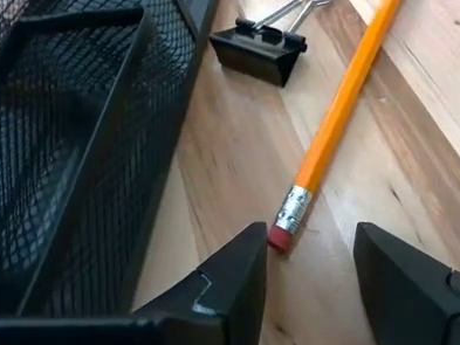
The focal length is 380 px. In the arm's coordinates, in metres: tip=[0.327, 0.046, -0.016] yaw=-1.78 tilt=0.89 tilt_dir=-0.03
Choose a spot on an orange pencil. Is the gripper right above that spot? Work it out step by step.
Orange pencil: pixel (294, 208)
Going straight down, the gripper lands at: (320, 246)
Error right in the picture ≈ -0.006 m
Error up in the picture ≈ 0.010 m
Picture right, in the arm's axes = (cos(yaw), sin(yaw)) = (cos(-1.78), sin(-1.78)) = (-0.208, -0.978)
Picture up, in the arm's axes = (-sin(yaw), cos(yaw)) = (0.978, -0.208)
Move = error right × picture right + error up × picture up = -0.006 × (-0.208, -0.978) + 0.010 × (0.978, -0.208) = (0.011, 0.004) m
Target = tip + move = (0.327, 0.046) + (0.011, 0.004) = (0.338, 0.050) m
Distance to move = √(0.011² + 0.004²) = 0.012 m
Lined up (within 0.02 m)? 0.012 < 0.02, so yes
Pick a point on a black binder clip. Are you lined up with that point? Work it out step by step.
Black binder clip: pixel (256, 49)
Going straight down, the gripper lands at: (320, 246)
Error right in the picture ≈ -0.018 m
Error up in the picture ≈ 0.072 m
Picture right, in the arm's axes = (cos(yaw), sin(yaw)) = (cos(-1.78), sin(-1.78)) = (-0.208, -0.978)
Picture up, in the arm's axes = (-sin(yaw), cos(yaw)) = (0.978, -0.208)
Move = error right × picture right + error up × picture up = -0.018 × (-0.208, -0.978) + 0.072 × (0.978, -0.208) = (0.074, 0.003) m
Target = tip + move = (0.327, 0.046) + (0.074, 0.003) = (0.401, 0.049) m
Distance to move = √(0.074² + 0.003²) = 0.074 m
Lined up (within 0.02 m)? 0.074 ≥ 0.02, so no
